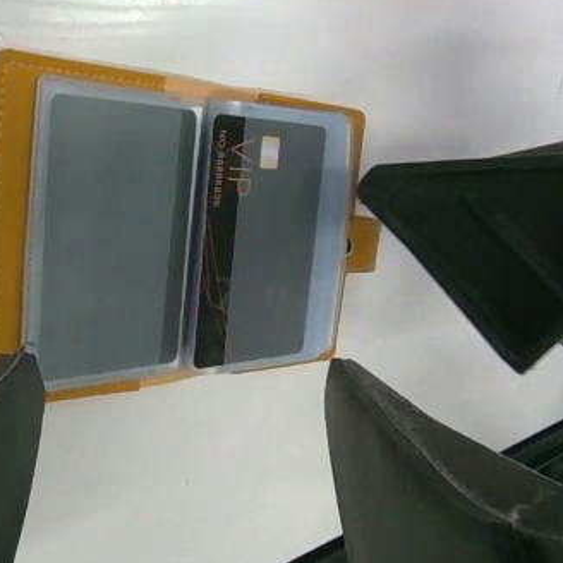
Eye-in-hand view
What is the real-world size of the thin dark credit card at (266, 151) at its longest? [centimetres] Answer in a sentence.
From one end to the other, the thin dark credit card at (266, 151) is roughly 8.4 centimetres.

